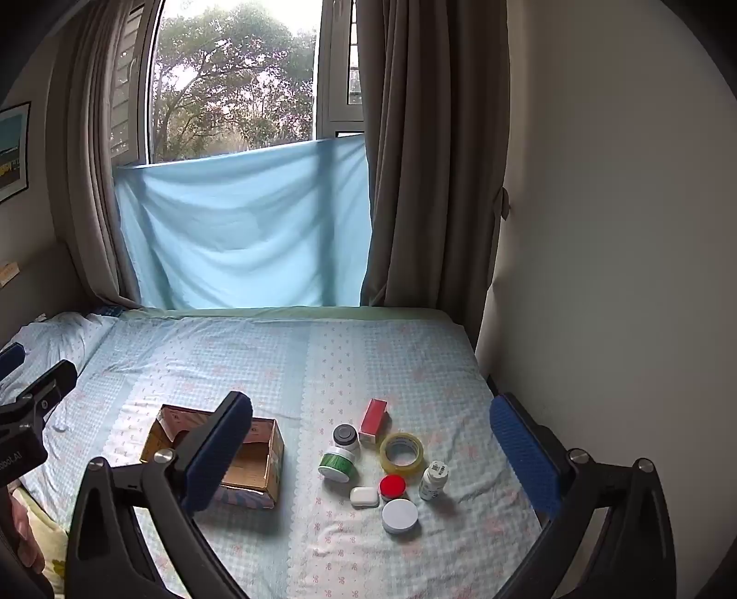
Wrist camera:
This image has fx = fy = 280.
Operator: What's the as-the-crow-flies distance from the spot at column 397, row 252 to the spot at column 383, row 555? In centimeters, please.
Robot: 87.7
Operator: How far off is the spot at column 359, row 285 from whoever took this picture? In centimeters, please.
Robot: 127.6
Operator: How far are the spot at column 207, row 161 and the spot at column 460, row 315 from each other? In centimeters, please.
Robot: 124.6
